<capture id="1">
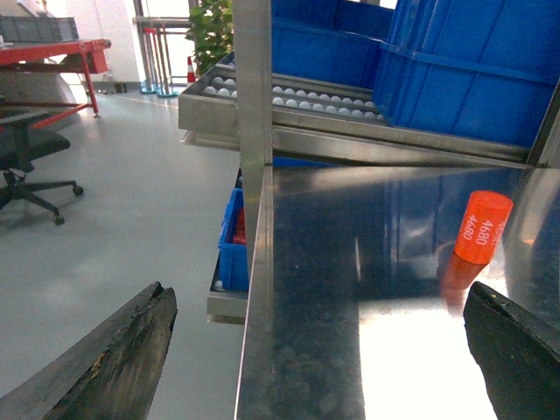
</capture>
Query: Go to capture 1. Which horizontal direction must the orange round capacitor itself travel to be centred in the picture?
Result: Left.
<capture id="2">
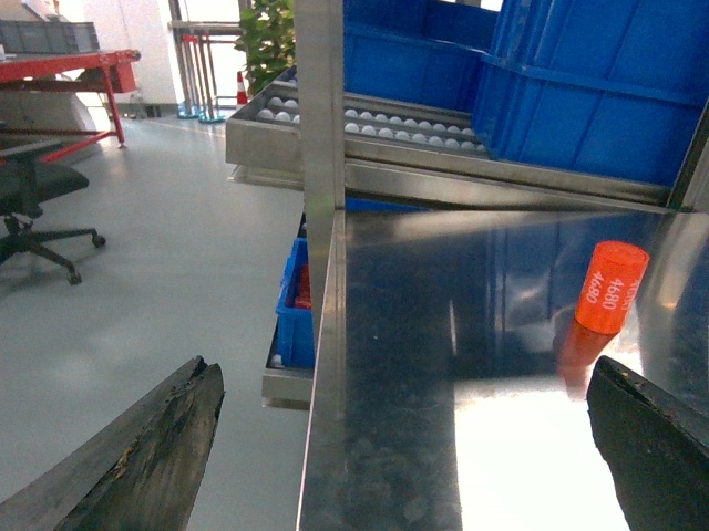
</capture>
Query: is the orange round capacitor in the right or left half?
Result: Right.
